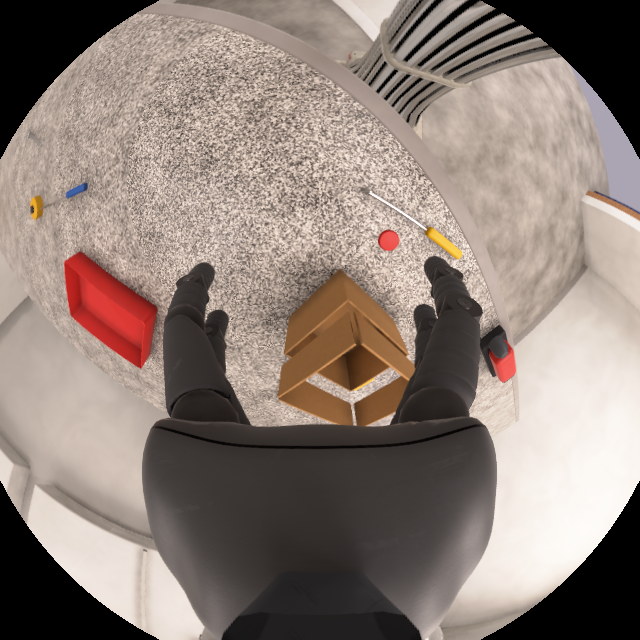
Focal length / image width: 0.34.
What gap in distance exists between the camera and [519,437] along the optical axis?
4.013 feet

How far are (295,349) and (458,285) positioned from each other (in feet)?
0.980

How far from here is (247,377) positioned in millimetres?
524

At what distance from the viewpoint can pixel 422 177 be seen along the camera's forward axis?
0.843ft

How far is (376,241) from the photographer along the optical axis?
1.067 ft

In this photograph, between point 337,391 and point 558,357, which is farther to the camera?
point 558,357

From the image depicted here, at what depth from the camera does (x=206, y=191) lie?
0.860ft

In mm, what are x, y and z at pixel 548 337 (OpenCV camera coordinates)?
(2533, 194, 1415)

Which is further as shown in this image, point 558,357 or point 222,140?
point 558,357

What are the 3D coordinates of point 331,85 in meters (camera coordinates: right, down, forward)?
(0.016, -0.328, 0.172)

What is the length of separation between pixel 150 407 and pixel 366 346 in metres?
1.567

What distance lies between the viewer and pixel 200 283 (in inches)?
3.97

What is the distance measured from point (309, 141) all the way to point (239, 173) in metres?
0.112

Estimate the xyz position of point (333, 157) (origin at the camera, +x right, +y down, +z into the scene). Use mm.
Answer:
(19, -231, 245)

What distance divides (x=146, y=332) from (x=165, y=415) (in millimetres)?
1183

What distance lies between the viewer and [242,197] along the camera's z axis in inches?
10.84

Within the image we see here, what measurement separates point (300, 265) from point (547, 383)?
8.549 feet

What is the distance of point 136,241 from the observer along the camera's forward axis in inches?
11.52

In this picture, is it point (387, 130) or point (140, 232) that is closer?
point (387, 130)

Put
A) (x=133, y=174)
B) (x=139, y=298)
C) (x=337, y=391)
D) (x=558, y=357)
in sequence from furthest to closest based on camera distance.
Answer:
(x=558, y=357)
(x=337, y=391)
(x=139, y=298)
(x=133, y=174)

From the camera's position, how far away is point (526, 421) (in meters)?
1.249

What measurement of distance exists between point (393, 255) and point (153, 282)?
47.0 cm

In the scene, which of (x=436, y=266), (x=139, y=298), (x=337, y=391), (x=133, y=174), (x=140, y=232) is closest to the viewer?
(x=436, y=266)
